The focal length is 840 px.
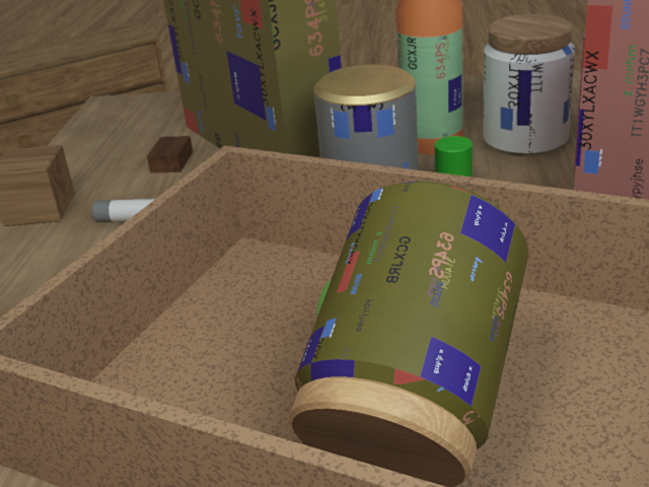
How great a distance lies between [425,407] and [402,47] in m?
0.440

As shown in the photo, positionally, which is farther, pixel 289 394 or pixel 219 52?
pixel 219 52

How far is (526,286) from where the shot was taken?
54.8 centimetres

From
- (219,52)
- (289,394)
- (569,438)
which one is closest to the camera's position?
(569,438)

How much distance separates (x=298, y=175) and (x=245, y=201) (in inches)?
2.18

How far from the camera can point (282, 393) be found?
48.1 centimetres

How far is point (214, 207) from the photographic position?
59.9cm

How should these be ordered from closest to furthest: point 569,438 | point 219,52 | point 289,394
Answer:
point 569,438 < point 289,394 < point 219,52

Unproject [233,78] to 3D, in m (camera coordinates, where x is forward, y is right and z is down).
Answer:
(0.714, -0.078, -0.141)

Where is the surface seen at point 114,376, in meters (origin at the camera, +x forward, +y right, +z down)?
(0.507, -0.128, 0.081)

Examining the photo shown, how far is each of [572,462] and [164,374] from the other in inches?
9.38

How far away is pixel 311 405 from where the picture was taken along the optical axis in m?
0.351

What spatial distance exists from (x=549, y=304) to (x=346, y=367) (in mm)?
227

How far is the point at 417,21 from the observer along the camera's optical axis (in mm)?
688

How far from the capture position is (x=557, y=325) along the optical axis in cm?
51.4

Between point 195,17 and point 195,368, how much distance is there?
1.183 feet

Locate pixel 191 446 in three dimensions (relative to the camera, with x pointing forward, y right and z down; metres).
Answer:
(0.365, -0.058, 0.089)

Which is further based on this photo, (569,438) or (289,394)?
(289,394)

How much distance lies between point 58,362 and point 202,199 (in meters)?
0.160

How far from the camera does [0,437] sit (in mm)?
439

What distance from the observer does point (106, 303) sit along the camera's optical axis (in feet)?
1.666

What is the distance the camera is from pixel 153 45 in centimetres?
198.3
